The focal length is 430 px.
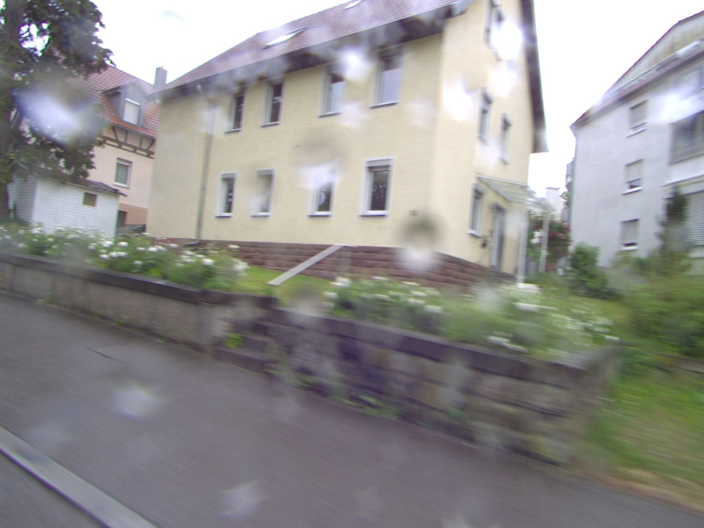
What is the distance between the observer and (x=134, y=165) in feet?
80.4

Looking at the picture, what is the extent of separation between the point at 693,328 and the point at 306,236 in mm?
9537

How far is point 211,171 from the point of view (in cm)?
1613

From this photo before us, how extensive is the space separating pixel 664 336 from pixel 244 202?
12.3 m

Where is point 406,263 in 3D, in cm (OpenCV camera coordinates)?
(138, 0, 1085)

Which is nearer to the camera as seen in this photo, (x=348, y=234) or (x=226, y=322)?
(x=226, y=322)

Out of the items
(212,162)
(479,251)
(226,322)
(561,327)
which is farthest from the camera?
(212,162)

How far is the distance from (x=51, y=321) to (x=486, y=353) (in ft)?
22.3

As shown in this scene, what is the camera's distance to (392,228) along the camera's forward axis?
11.2 metres

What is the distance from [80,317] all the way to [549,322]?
736 centimetres

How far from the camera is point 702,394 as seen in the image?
6.26m

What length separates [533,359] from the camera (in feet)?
12.3

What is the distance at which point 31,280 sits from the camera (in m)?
8.84

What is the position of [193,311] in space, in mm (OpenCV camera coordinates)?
(-2190, 635, 6202)

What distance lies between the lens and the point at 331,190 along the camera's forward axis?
13973 mm

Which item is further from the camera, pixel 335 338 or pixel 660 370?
pixel 660 370

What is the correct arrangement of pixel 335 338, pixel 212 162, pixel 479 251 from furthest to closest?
pixel 212 162 → pixel 479 251 → pixel 335 338

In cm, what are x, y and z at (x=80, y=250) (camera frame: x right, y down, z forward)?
(-494, -23, 830)

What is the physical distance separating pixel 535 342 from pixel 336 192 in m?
9.15

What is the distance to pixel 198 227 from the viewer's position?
53.0 feet

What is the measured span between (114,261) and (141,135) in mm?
18938

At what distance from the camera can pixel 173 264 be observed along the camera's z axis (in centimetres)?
707

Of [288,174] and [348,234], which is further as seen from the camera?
[288,174]
